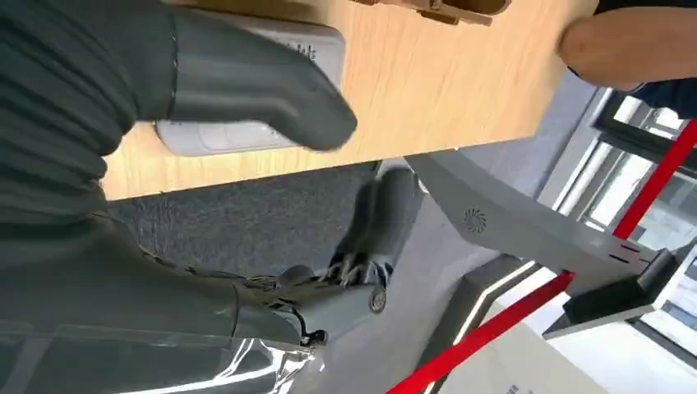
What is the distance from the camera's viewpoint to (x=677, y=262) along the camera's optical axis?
3.303ft

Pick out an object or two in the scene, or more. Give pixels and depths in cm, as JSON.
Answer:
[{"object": "sensor", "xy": [222, 137], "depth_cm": 24.1}]

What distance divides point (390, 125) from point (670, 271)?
1.056 m

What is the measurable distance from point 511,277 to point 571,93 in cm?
168.7

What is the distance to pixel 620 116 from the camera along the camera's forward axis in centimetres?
299.1

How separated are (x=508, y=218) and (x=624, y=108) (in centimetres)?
261.9

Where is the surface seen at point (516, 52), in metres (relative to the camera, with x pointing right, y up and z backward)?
(0.214, 0.188, -0.452)

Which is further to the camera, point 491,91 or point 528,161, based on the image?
point 528,161

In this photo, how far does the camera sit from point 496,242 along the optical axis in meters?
1.265

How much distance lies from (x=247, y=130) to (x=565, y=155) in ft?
11.556

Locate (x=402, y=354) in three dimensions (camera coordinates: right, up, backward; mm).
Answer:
(492, -1429, -3266)

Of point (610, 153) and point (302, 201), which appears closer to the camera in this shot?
point (302, 201)

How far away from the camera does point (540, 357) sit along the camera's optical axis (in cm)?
285.2

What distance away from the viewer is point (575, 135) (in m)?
3.053

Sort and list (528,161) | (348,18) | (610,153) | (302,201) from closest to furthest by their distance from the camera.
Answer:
(348,18)
(302,201)
(528,161)
(610,153)

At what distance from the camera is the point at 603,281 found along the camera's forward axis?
1.027 meters

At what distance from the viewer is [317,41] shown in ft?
0.807

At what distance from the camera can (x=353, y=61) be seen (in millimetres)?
306
